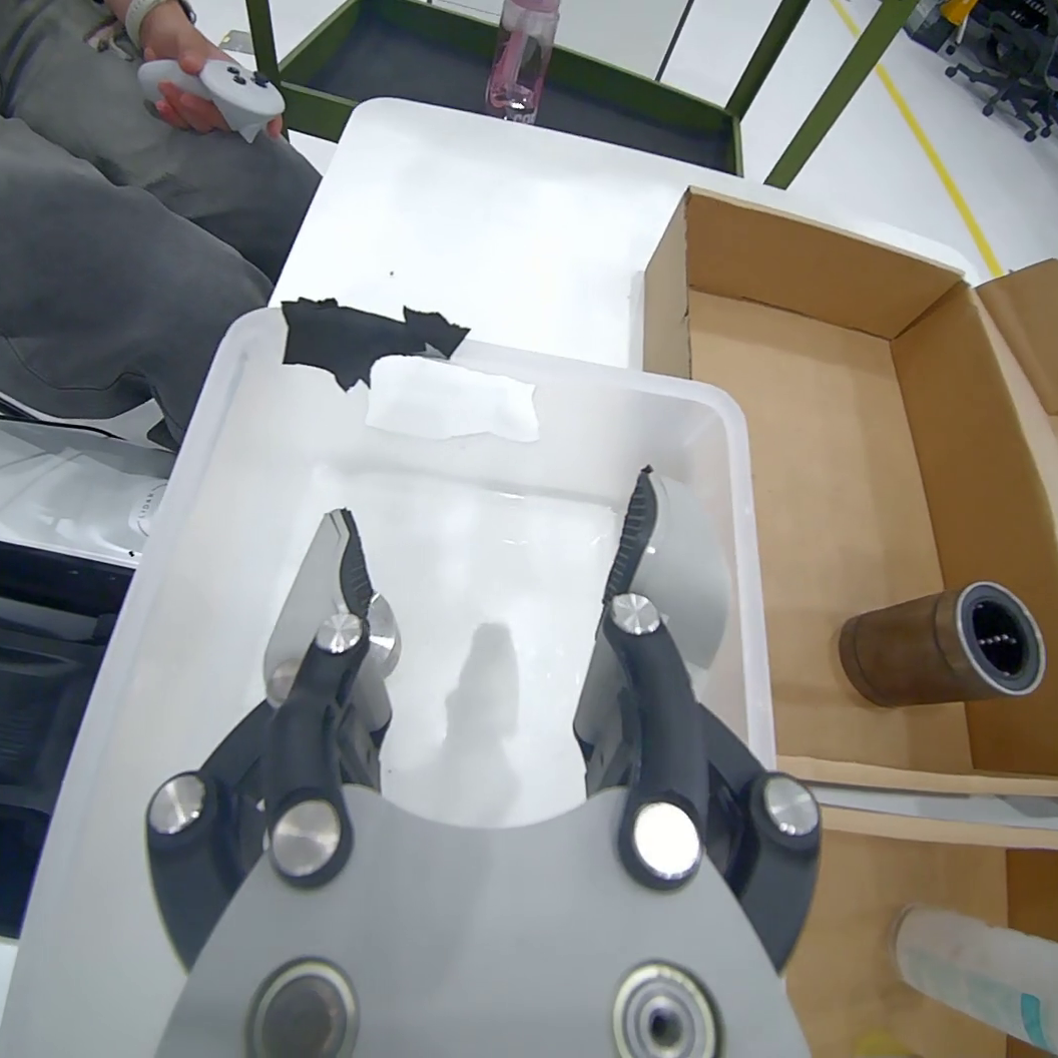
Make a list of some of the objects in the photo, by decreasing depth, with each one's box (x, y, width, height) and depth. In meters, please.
green metal cart: [247, 0, 670, 187], 0.726 m
clear plastic bottle: [486, 0, 74, 124], 0.566 m
brown metal cylinder: [839, 582, 206, 124], 0.195 m

